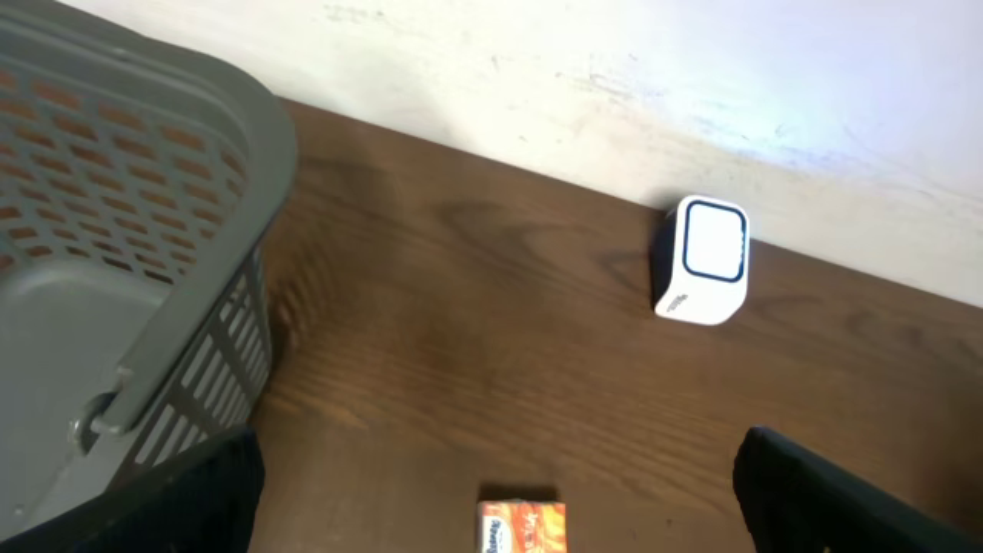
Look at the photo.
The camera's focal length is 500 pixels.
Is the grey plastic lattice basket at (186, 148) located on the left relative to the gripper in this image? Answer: yes
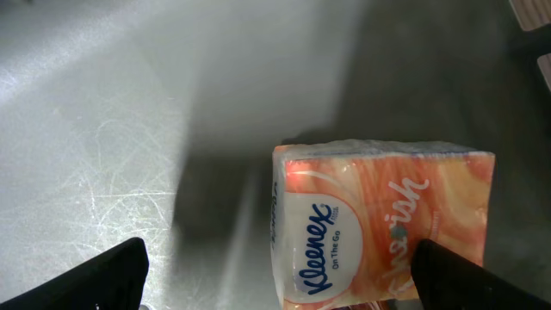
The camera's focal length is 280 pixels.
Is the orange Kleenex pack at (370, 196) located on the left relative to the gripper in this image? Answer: no
